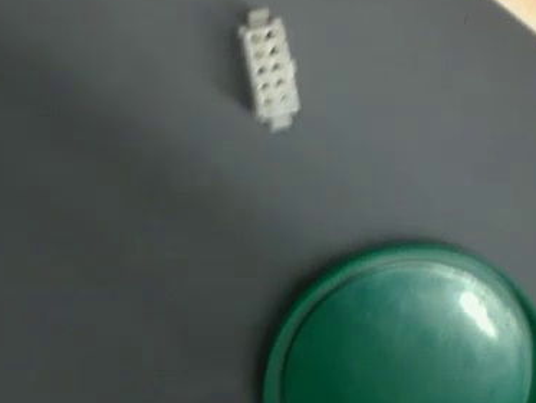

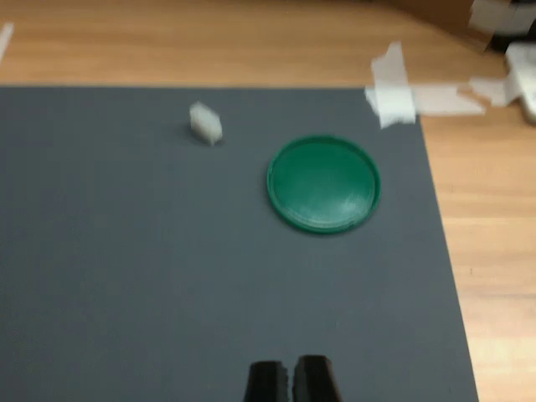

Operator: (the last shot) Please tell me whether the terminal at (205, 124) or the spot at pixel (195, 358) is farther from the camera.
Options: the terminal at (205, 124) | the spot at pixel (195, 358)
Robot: the terminal at (205, 124)
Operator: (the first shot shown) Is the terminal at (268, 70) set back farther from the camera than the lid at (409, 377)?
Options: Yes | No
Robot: No
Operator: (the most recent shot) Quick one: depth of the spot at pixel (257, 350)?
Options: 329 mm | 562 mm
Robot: 329 mm
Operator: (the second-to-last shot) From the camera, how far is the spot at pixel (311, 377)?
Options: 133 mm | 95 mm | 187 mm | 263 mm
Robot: 263 mm
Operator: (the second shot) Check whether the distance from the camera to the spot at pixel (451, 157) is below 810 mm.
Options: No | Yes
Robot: Yes
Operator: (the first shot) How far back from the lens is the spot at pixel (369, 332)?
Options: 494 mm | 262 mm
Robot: 262 mm
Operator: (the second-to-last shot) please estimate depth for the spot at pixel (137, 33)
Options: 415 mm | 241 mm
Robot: 241 mm
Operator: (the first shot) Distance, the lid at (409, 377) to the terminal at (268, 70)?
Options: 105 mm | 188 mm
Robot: 105 mm
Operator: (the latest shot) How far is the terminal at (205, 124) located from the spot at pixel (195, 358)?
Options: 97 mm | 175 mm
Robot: 175 mm
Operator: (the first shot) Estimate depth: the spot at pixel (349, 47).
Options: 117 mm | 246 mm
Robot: 246 mm
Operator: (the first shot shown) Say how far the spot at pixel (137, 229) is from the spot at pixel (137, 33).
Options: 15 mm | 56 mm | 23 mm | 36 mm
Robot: 56 mm
